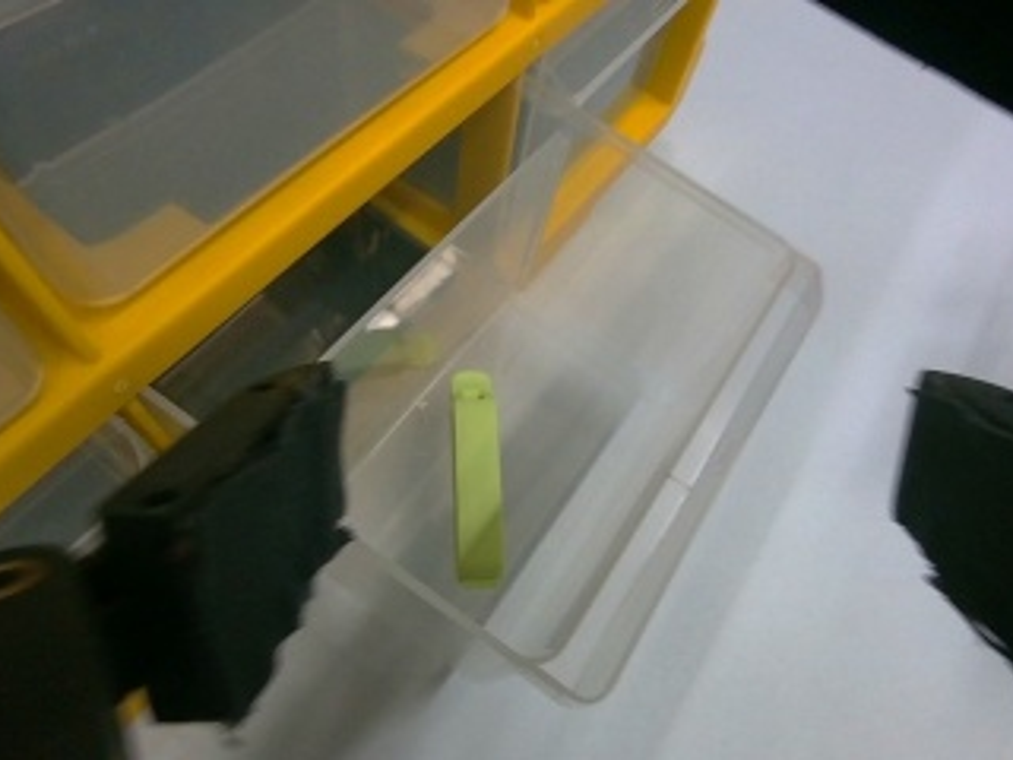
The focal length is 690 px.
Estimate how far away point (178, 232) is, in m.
0.11
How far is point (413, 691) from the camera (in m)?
0.20
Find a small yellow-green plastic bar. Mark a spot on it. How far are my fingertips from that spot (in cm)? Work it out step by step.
Where the fingertips would meet: at (615, 426), depth ≈ 11.4 cm
Small yellow-green plastic bar: at (479, 514), depth ≈ 19.1 cm
Ahead = object depth - fingertip depth = 19.1 - 11.4 = 7.7 cm
Right of the fingertips ≈ -3.1 cm
Down from the fingertips ≈ 3.0 cm
Total distance = √(ahead² + right² + down²) = √(7.7² + (-3.1)² + 3.0²) = 8.8 cm
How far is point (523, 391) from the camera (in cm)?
25.2
